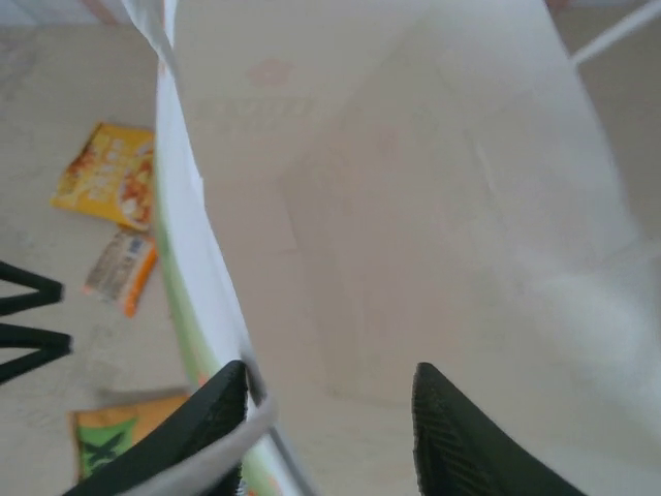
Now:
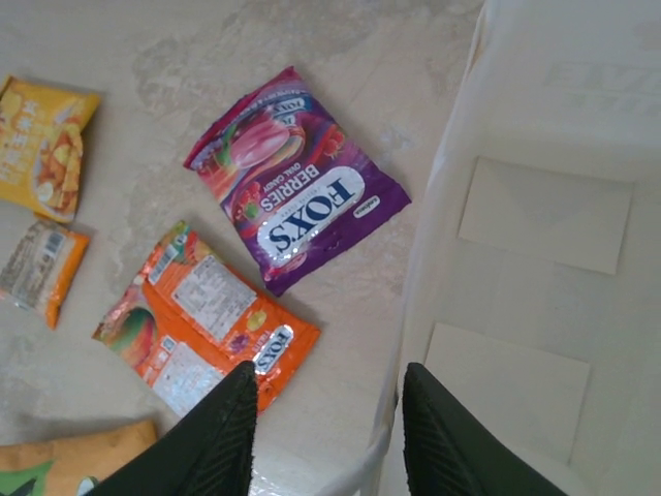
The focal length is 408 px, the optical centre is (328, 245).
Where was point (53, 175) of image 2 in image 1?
[135, 194]
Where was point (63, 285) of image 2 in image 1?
[141, 280]
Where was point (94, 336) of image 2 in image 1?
[170, 316]
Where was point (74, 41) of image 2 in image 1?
[151, 95]
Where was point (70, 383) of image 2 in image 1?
[145, 361]
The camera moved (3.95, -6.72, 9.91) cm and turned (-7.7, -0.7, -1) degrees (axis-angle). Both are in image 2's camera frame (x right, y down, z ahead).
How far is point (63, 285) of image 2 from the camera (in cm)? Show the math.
In image 1: (141, 280)
Lens distortion: small
With the camera's turn undone = (141, 280) rotated by (7.7, 0.7, 1) degrees = (147, 222)
Disparity in x = 147 - 63 = 84 px
Pixels from centre = 147 - 328 = -181 px
Depth = (focal length × move right - pixels from centre × move ahead) / disparity = (408 × 3.95 - (-181) × 9.91) / 84 = (1611.6 - (-1793.71)) / 84 = 3405.31 / 84 = 40.5 cm
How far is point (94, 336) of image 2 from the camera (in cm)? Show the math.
In image 1: (170, 316)
Lens distortion: small
With the camera's turn undone = (170, 316) rotated by (7.7, 0.7, 1) degrees = (177, 258)
Disparity in x = 177 - 94 = 83 px
Pixels from centre = 177 - 328 = -151 px
Depth = (focal length × move right - pixels from centre × move ahead) / disparity = (408 × 3.95 - (-151) × 9.91) / 83 = (1611.6 - (-1496.41)) / 83 = 3108.01 / 83 = 37.4 cm
